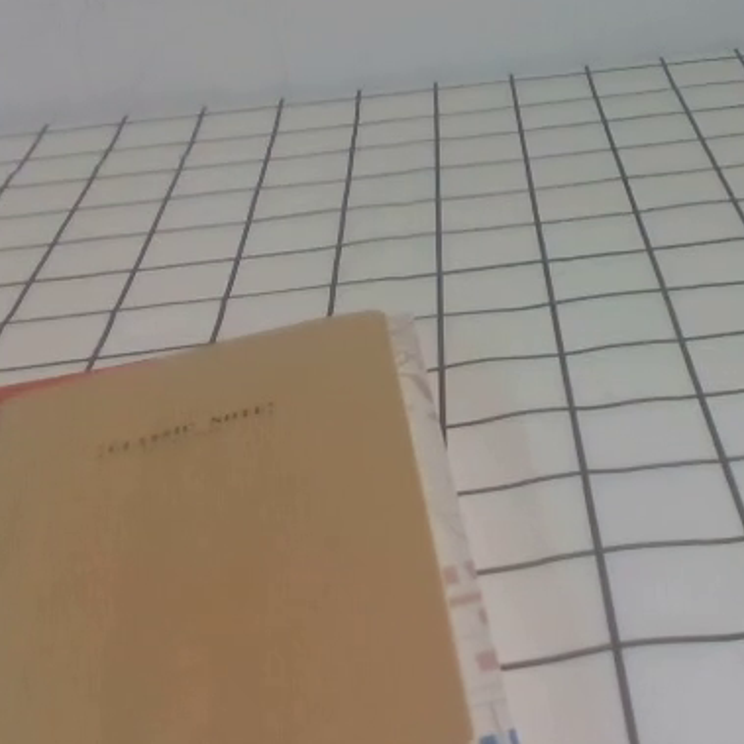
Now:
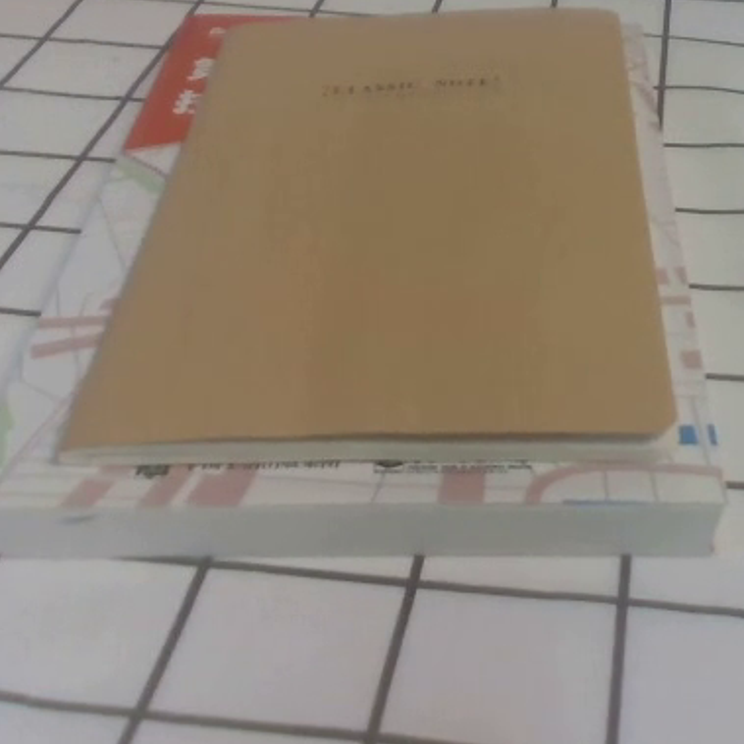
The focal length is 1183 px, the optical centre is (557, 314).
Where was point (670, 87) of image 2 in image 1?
[448, 366]
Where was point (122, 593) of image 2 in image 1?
out of view
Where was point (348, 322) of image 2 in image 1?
[133, 707]
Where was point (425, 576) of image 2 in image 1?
out of view
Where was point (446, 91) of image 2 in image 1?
[221, 427]
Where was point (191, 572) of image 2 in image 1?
out of view
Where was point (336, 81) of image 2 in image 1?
[111, 439]
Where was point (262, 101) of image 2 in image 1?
[36, 476]
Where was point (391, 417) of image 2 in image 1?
out of view
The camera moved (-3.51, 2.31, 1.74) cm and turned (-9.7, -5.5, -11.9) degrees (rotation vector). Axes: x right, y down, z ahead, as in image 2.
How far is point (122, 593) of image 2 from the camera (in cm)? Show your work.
In image 1: out of view, so can't triangulate
Depth by eye ~ 26.7 cm
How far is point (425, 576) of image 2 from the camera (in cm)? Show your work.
In image 1: out of view, so can't triangulate
Depth by eye ~ 27.2 cm
